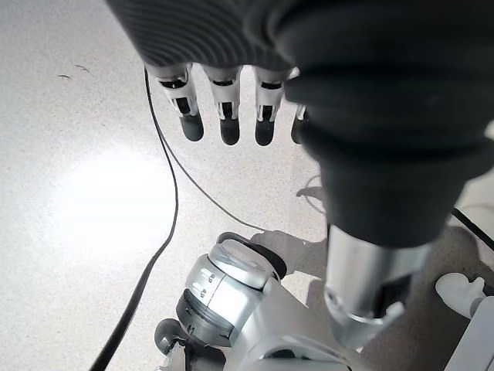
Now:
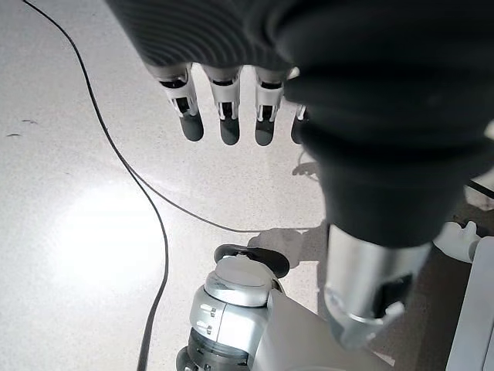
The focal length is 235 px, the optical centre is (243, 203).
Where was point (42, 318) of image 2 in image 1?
[42, 252]
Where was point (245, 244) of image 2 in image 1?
[249, 238]
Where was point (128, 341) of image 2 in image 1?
[115, 297]
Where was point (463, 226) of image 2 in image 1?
[471, 281]
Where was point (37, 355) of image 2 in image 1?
[28, 285]
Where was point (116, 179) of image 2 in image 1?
[147, 143]
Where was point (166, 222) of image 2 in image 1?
[181, 195]
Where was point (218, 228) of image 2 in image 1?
[228, 215]
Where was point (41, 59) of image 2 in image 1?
[108, 13]
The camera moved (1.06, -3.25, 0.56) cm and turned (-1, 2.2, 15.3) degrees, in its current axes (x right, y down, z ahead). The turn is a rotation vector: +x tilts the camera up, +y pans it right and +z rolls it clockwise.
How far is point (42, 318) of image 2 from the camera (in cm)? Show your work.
In image 1: (42, 252)
Lens distortion: small
Corrected for the turn = (42, 252) rotated by (1, -2.2, -15.3) degrees = (48, 303)
Shift in y = 303 - 318 = -15 px
Pixels from centre = 303 - 203 = 100 px
Depth = (focal length · move down - pixels from centre · move ahead) / shift = (235 · (-3.25) - 100 · 0.56) / (-15) = (-763.75 - 56) / (-15) = -819.75 / (-15) = 54.6 cm
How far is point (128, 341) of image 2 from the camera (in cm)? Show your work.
In image 1: (115, 297)
Lens distortion: small
Corrected for the turn = (115, 297) rotated by (1, -2.2, -15.3) degrees = (134, 326)
Shift in y = 326 - 341 = -15 px
Pixels from centre = 326 - 203 = 123 px
Depth = (focal length · move down - pixels from centre · move ahead) / shift = (235 · (-3.25) - 123 · 0.56) / (-15) = (-763.75 - 68.88) / (-15) = -832.63 / (-15) = 55.5 cm
